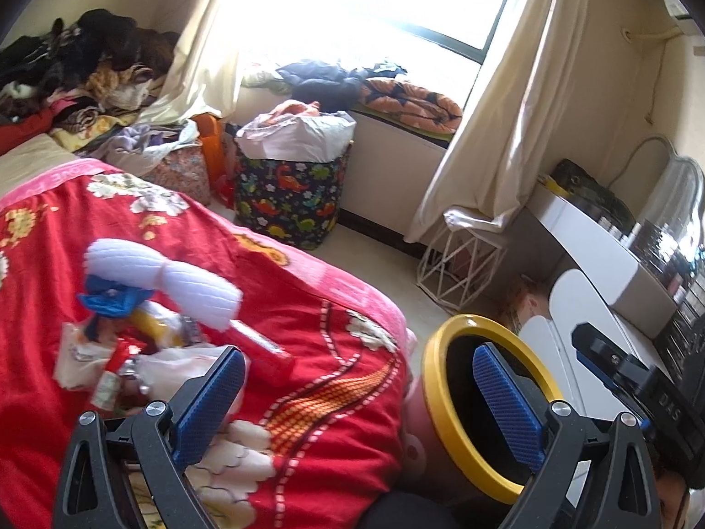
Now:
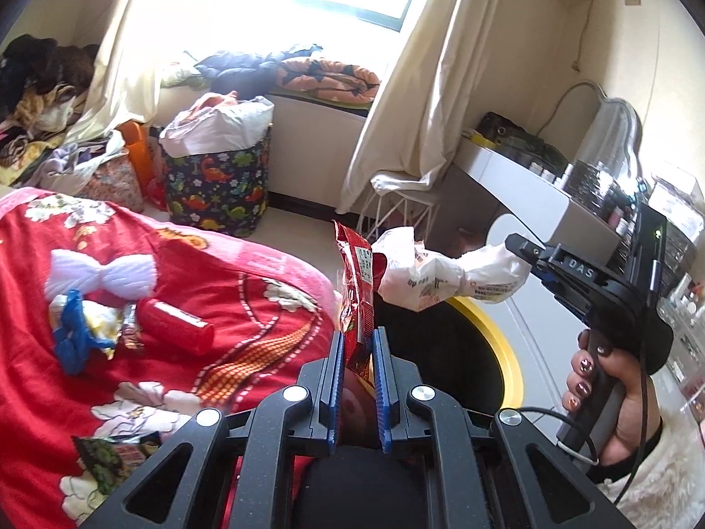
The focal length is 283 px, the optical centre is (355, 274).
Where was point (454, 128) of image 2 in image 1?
[531, 172]
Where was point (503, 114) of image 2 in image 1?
[577, 162]
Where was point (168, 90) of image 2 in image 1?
[248, 90]
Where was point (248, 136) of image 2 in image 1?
[328, 149]
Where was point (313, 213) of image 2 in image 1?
[381, 236]
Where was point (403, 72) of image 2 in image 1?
[486, 107]
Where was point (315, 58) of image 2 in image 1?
[399, 80]
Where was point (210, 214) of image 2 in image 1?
[279, 221]
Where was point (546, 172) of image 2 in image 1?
[614, 228]
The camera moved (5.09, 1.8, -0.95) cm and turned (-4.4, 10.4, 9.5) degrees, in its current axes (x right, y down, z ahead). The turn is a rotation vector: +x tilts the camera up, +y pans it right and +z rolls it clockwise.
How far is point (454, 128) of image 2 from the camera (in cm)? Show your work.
Match in image 1: (531, 172)
Lens distortion: too large to triangulate
Depth by eye ≈ 112.8 cm
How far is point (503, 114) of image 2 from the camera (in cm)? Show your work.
Match in image 1: (577, 162)
Lens distortion: too large to triangulate
Depth by eye ≈ 121.0 cm
